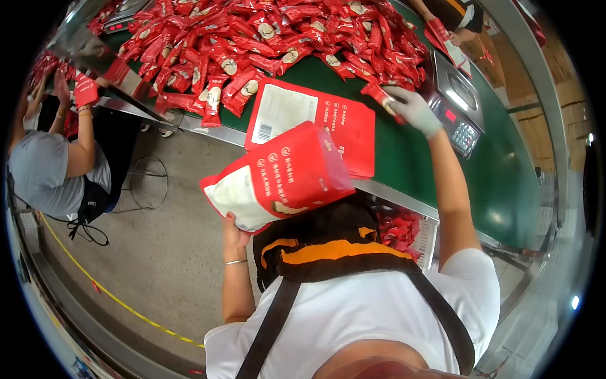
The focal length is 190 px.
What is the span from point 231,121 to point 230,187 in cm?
21.0

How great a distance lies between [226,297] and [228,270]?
0.070m

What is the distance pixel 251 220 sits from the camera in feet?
1.250

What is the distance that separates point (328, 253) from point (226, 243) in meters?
0.254

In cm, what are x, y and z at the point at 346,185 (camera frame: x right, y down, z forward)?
(7.6, -0.7, 32.8)

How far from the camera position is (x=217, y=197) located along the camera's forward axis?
0.367 m

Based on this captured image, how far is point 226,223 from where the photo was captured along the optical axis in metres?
0.397

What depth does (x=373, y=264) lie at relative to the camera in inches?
9.49

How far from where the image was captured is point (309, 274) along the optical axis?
251 mm

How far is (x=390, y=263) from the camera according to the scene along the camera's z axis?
23.8 centimetres

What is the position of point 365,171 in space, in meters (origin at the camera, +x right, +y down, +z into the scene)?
(0.167, -0.047, 0.490)

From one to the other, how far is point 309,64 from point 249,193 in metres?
0.496

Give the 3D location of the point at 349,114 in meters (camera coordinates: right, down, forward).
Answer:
(0.129, -0.202, 0.488)

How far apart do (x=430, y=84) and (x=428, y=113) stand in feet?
0.964

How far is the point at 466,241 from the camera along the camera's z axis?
26.0 centimetres

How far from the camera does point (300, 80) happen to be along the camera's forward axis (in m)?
0.582

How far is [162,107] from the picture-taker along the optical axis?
404 mm

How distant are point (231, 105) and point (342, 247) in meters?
0.415
